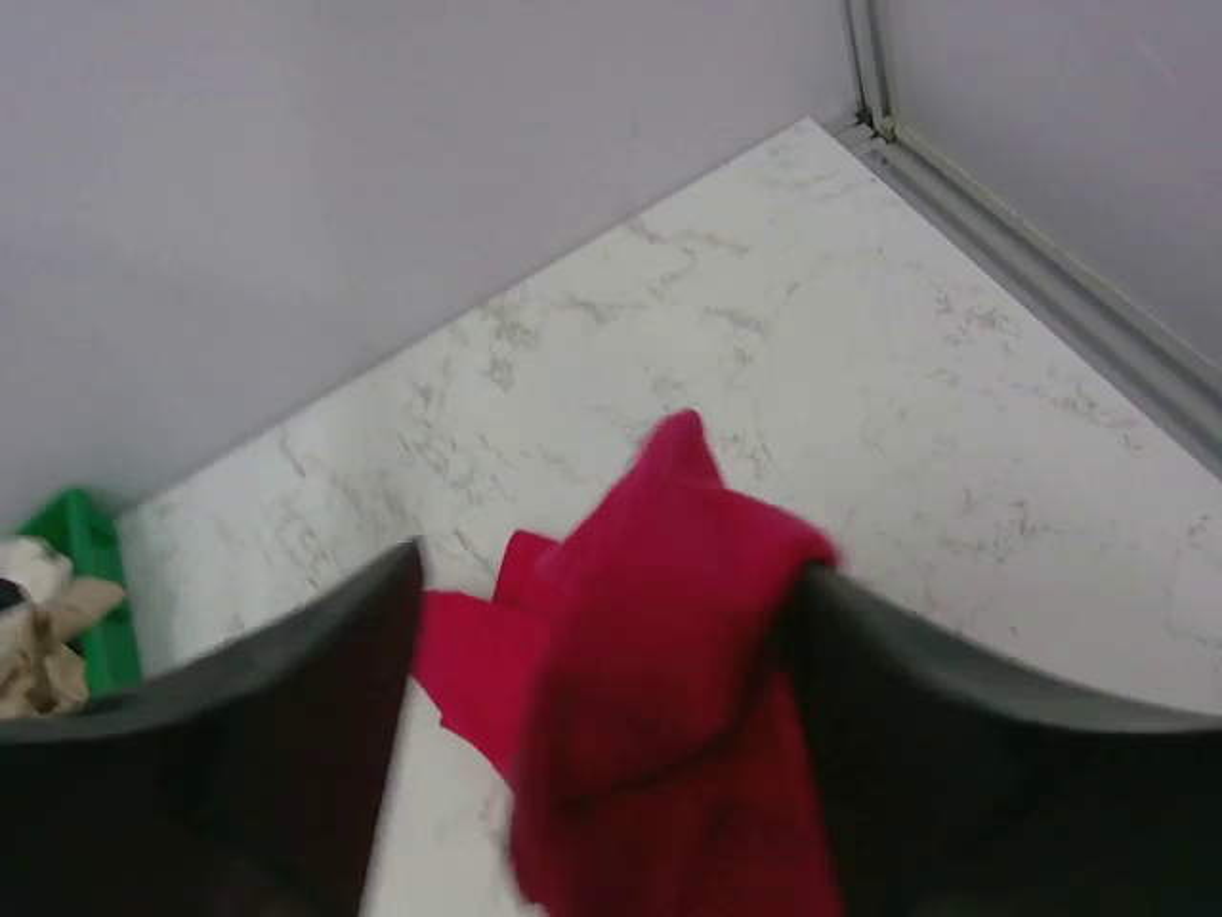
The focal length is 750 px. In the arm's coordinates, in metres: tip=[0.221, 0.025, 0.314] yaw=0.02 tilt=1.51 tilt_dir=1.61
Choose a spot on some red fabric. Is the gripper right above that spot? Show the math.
Red fabric: at (617, 682)
Spot straight below the gripper: (850, 831)
Error right in the picture ≈ 0.004 m
Error up in the picture ≈ -0.025 m, ignoring height (the point only appears above the landing spot because of the viewpoint)
Picture right, in the arm's axes = (cos(yaw), sin(yaw)) = (cos(0.02), sin(0.02)) = (1.000, 0.020)
Picture up, in the arm's axes = (-sin(yaw), cos(yaw)) = (-0.020, 1.000)
Move = error right × picture right + error up × picture up = 0.004 × (1.000, 0.020) + (-0.025) × (-0.020, 1.000) = (0.005, -0.025) m
Target = tip + move = (0.221, 0.025) + (0.005, -0.025) = (0.226, 0.000) m
Length of the move = √(0.005² + (-0.025)²) = 0.025 m
Lined up (within 0.02 m)? 0.025 ≥ 0.02, so no
